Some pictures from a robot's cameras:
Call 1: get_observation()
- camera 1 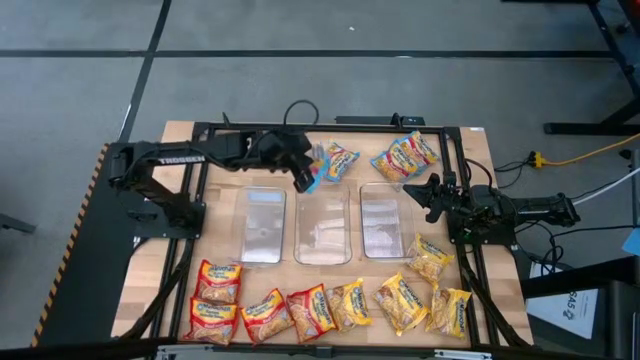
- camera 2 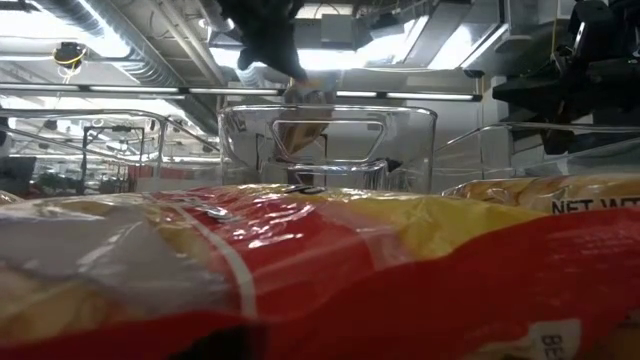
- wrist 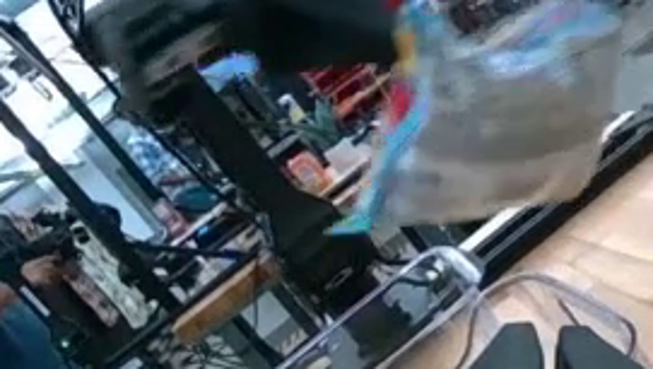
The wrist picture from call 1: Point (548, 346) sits 54.8cm from the camera.
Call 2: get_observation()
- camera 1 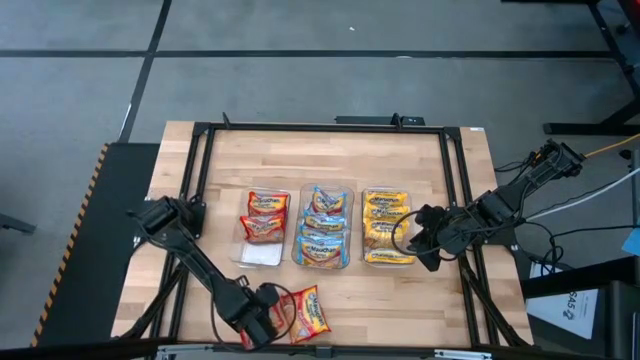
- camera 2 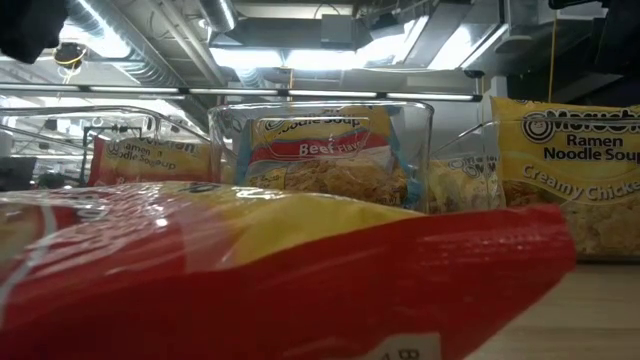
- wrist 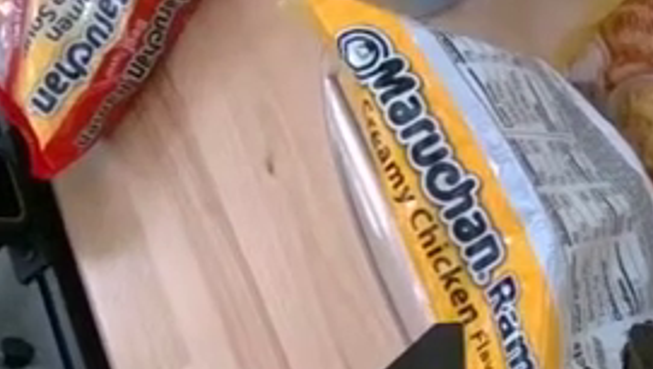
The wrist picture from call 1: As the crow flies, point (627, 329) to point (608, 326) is 2.4cm.
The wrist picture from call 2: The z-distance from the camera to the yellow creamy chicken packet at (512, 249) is 17.0cm.
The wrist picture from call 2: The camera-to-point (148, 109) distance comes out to 40.6cm.
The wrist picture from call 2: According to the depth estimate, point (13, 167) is 43.5cm from the camera.
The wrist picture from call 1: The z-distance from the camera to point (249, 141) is 73.4cm.
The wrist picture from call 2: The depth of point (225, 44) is 38.5cm.
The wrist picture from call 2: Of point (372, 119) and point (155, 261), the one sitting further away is point (155, 261).
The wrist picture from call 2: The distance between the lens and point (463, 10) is 31.6cm.
